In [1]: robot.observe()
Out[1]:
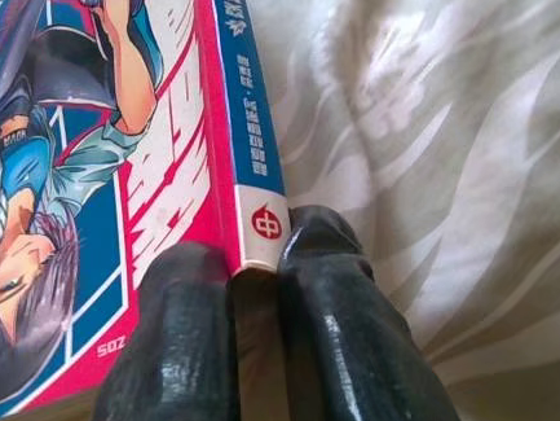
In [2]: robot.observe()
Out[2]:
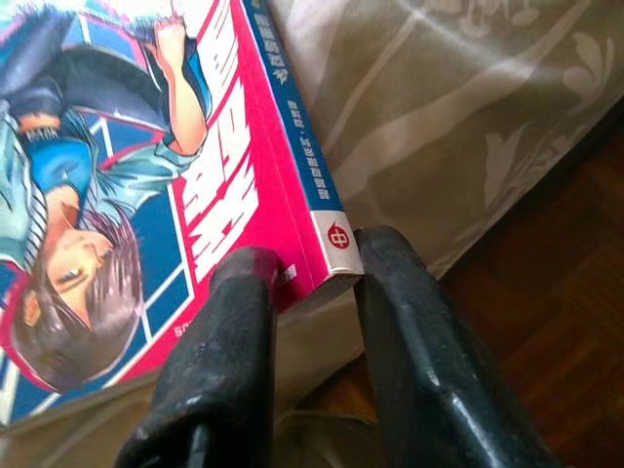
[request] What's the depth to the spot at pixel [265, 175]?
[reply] approximately 12.3cm
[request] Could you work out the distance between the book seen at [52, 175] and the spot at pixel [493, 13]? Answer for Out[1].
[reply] approximately 16.6cm
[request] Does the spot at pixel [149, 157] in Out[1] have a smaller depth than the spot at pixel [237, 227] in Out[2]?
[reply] nope
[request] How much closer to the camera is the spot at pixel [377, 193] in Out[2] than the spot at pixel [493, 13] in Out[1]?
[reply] 4.2cm
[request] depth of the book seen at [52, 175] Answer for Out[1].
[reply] approximately 17.7cm
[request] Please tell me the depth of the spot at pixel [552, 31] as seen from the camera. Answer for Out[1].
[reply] approximately 18.5cm
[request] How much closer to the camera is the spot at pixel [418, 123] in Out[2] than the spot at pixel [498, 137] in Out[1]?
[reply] 2.3cm
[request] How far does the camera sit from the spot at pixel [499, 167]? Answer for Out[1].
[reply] approximately 16.6cm
